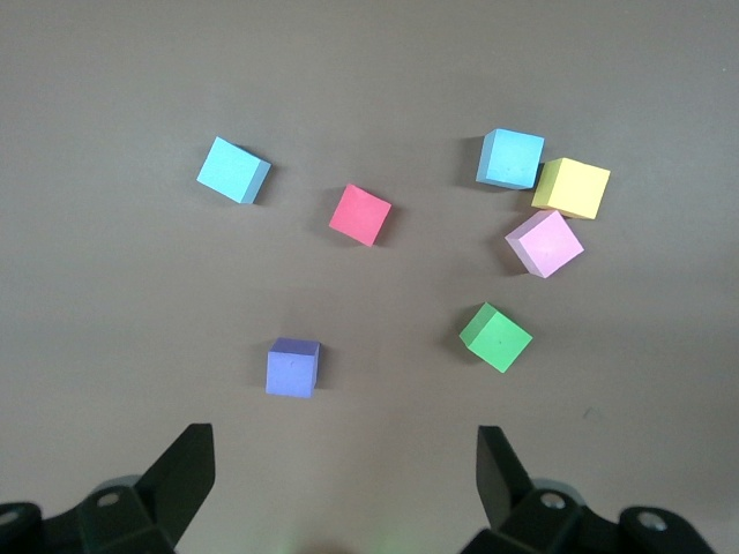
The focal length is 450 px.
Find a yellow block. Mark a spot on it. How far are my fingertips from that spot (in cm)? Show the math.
Where the fingertips would meet: pixel (345, 451), depth ≈ 16.4 cm
Yellow block: pixel (570, 187), depth ≈ 54.6 cm
Forward = object depth − fingertip depth = 54.6 − 16.4 = 38.2 cm
Right of the fingertips ≈ 25.3 cm
Down from the fingertips ≈ -17.8 cm
Straight-line distance = √(forward² + right² + down²) = √(38.2² + 25.3² + (-17.8)²) = 49.2 cm
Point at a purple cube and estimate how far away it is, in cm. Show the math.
Location: (293, 357)
Opposite edges: (289, 395), (295, 339)
Apparent span = √((295 − 289)² + (395 − 339)²) = 56 px
True span ≈ 7.6 cm
Distance from the camera = focal length × true span ÷ apparent span = 450 × 7.6 ÷ 56 = 61.1 cm
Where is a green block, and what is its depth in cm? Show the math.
Location: (491, 335)
Opposite edges: (471, 320), (517, 355)
Apparent span = √((517 − 471)² + (355 − 320)²) = 58 px
True span ≈ 7.4 cm
Distance from the camera = focal length × true span ÷ apparent span = 450 × 7.4 ÷ 58 = 57.4 cm
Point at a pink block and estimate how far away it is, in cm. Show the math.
Location: (545, 242)
Opposite edges: (520, 260), (567, 226)
Apparent span = √((567 − 520)² + (260 − 226)²) = 58 px
True span ≈ 7.0 cm
Distance from the camera = focal length × true span ÷ apparent span = 450 × 7.0 ÷ 58 = 54.3 cm
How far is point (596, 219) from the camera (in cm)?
61.3
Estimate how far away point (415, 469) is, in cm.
67.3
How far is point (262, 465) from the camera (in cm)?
67.3
